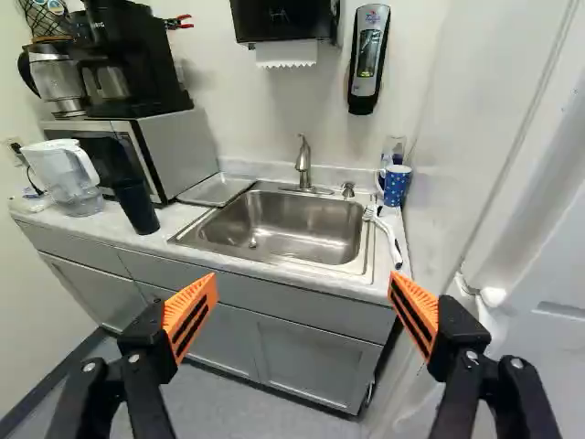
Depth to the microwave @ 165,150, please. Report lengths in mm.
811 mm

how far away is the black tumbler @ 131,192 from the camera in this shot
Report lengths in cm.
61.4 cm

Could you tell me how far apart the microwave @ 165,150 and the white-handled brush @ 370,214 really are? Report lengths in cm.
78.8 cm

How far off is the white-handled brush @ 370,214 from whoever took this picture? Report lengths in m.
0.750 m

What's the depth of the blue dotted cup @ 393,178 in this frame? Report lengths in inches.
30.5 in

